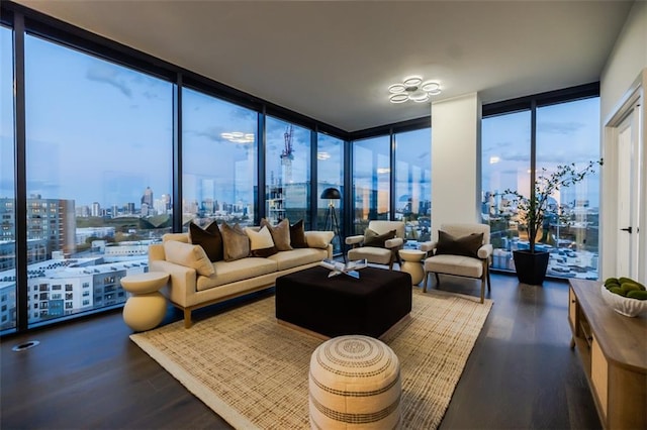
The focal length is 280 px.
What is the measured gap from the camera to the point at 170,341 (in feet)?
7.68

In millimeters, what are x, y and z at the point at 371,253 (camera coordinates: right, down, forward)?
(722, 586, 4188)

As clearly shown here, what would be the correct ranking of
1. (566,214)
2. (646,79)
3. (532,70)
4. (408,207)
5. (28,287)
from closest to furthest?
(646,79) → (28,287) → (532,70) → (566,214) → (408,207)

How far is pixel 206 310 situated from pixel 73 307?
1.30 meters

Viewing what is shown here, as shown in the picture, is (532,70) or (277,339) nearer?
(277,339)

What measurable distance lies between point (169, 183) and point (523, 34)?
4282mm

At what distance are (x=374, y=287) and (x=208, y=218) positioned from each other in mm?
2720

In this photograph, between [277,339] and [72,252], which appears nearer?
[277,339]

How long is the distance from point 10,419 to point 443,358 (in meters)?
2.64

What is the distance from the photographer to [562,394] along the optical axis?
168 cm

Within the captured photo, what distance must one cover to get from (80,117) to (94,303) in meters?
1.97

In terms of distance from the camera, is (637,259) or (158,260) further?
(158,260)

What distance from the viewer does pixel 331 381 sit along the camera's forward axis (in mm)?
1230

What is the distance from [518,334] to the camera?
2463 mm

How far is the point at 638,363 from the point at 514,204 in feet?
13.0

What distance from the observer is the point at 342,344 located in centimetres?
145

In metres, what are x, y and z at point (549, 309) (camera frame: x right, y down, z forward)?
(2.45, 1.03, 3.02)

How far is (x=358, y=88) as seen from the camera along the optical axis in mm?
4070

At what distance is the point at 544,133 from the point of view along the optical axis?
14.1 feet

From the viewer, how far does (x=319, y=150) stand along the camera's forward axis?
5.95m

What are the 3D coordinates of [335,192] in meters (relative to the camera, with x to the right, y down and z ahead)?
(0.23, -0.44, 5.42)

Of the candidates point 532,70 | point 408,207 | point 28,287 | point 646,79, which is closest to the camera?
point 646,79

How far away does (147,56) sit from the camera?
3186 mm
